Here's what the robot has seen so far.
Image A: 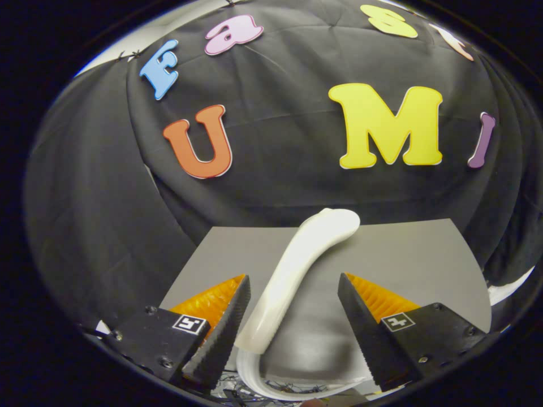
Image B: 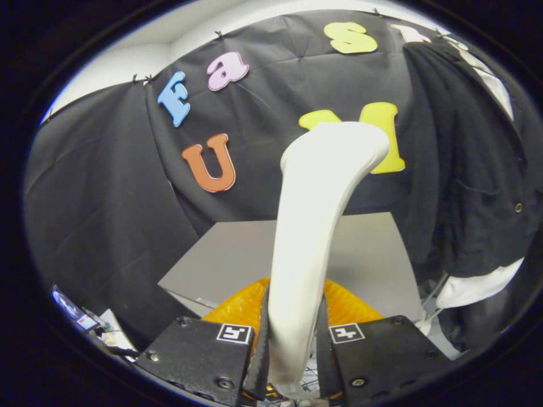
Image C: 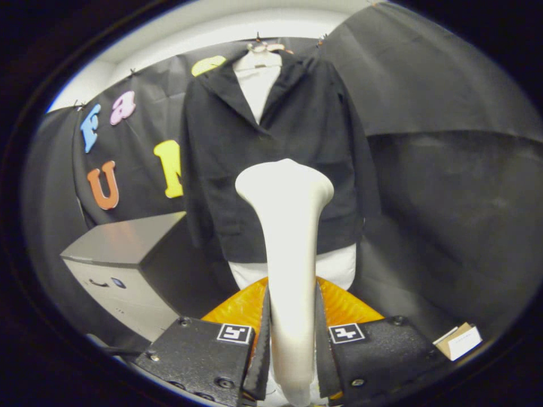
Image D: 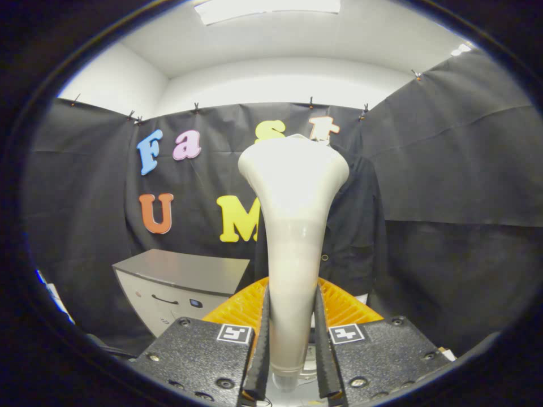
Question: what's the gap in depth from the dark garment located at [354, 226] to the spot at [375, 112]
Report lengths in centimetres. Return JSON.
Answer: {"result_cm": 22.7}

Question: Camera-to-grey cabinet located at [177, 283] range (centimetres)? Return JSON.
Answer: {"result_cm": 46.8}

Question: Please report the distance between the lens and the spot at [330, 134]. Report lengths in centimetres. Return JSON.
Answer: {"result_cm": 100.8}

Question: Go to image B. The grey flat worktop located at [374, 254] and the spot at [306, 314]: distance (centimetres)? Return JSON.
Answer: {"result_cm": 24.4}

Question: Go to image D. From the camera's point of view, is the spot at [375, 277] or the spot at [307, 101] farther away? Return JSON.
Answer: {"result": "spot at [307, 101]"}

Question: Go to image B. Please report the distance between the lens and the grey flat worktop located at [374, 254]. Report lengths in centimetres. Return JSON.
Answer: {"result_cm": 27.0}

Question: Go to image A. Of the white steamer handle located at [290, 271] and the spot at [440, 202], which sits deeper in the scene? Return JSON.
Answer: {"result": "spot at [440, 202]"}

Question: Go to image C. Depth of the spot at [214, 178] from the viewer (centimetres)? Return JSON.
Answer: {"result_cm": 40.3}

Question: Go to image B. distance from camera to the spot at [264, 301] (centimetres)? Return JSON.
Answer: {"result_cm": 9.9}

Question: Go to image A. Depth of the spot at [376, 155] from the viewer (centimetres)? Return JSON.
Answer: {"result_cm": 47.0}

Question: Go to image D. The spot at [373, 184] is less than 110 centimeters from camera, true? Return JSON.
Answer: {"result": true}

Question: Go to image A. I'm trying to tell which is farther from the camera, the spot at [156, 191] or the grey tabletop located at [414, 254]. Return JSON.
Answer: {"result": "spot at [156, 191]"}

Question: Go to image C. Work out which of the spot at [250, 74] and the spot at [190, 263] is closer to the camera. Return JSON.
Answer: {"result": "spot at [250, 74]"}

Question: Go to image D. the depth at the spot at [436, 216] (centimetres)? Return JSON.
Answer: {"result_cm": 45.6}

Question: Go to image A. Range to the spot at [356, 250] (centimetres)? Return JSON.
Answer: {"result_cm": 24.2}

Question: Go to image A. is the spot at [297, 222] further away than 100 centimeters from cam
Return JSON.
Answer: {"result": false}

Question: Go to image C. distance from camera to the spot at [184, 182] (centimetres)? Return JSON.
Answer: {"result_cm": 43.5}

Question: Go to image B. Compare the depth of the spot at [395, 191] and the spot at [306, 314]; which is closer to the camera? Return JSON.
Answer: {"result": "spot at [306, 314]"}

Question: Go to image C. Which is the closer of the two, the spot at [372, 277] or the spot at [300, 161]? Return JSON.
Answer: {"result": "spot at [300, 161]"}

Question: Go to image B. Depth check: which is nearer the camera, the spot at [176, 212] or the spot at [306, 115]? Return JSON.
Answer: {"result": "spot at [306, 115]"}

